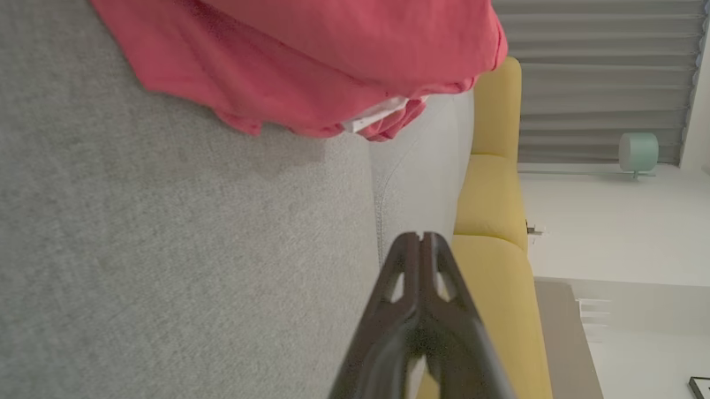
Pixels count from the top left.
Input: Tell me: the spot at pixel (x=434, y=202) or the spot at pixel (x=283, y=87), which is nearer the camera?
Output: The spot at pixel (x=283, y=87) is closer.
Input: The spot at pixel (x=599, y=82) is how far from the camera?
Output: 322.4 cm from the camera.
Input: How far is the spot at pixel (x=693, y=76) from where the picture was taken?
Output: Estimated at 299.1 cm.
